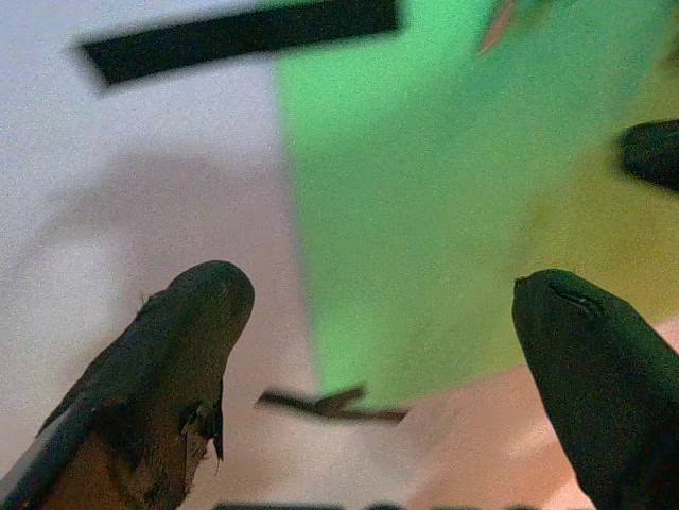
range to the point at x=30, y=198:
0.158 metres
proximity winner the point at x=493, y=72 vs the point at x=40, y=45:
the point at x=40, y=45
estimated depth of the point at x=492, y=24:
0.165 metres
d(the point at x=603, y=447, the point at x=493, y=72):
0.157 metres
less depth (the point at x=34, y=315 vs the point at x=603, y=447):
the point at x=603, y=447
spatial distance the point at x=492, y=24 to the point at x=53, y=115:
0.164 metres
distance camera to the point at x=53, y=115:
0.142 metres
